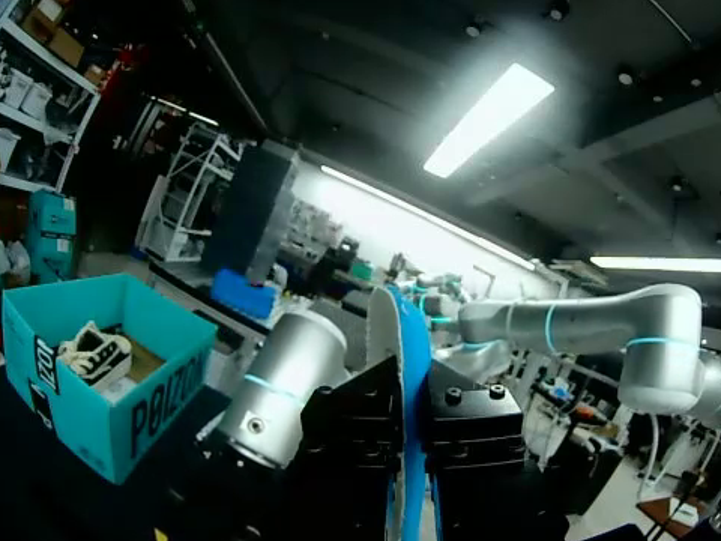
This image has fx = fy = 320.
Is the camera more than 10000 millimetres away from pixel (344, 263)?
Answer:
no
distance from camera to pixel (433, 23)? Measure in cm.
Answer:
The depth is 174.7 centimetres.
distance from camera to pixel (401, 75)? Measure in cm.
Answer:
Roughly 250.5 centimetres from the viewpoint.
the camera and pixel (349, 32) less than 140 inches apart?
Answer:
yes
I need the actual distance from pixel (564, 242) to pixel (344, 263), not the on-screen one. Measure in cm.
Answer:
Best guess: 342.1 centimetres.
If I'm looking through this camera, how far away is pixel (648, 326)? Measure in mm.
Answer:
Estimated at 287 millimetres.
